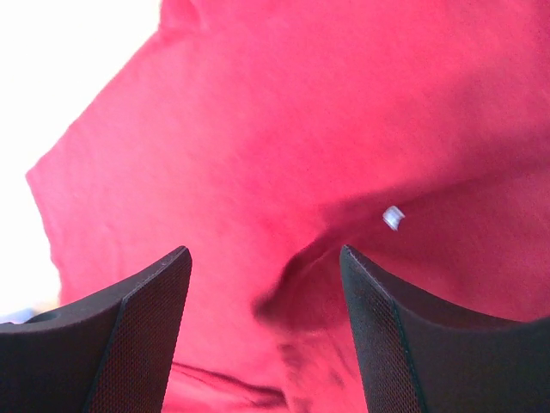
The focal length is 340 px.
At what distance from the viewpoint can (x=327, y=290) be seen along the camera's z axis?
19.2cm

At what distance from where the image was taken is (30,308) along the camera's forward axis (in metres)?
0.627

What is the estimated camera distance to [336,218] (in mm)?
179

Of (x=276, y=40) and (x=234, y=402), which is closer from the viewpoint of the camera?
(x=276, y=40)

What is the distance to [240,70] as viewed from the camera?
19.7 cm

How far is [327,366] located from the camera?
0.664 feet

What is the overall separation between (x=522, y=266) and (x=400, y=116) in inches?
3.05

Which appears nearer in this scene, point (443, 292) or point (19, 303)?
point (443, 292)

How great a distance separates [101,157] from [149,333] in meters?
0.277

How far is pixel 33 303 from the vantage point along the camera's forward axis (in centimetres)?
60.9

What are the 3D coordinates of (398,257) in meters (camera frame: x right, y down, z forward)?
(0.058, 0.024, 0.162)

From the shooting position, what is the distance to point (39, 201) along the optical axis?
1.539 feet

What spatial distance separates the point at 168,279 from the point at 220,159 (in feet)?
0.396

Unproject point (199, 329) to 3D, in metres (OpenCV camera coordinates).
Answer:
(-0.065, 0.101, 0.281)

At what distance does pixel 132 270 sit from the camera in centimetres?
33.6

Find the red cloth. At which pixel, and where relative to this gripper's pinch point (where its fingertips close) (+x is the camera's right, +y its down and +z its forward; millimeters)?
(344, 129), offset (39, -58, 17)

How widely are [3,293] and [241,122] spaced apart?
0.706 metres

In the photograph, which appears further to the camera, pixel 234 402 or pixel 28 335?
pixel 234 402
